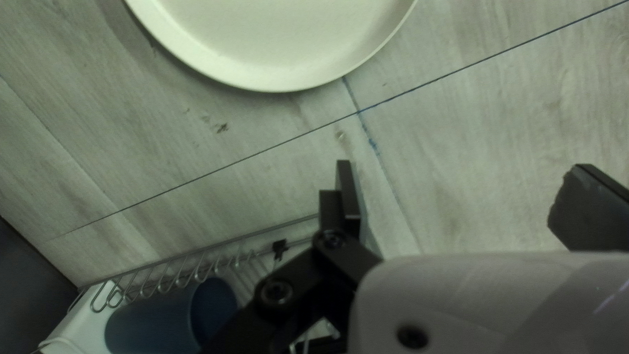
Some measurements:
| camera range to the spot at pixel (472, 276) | 7.6 cm |
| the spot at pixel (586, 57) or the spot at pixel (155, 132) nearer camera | The spot at pixel (586, 57) |
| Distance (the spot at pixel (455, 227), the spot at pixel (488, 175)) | 7.0 cm |
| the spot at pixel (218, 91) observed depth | 33.8 cm |
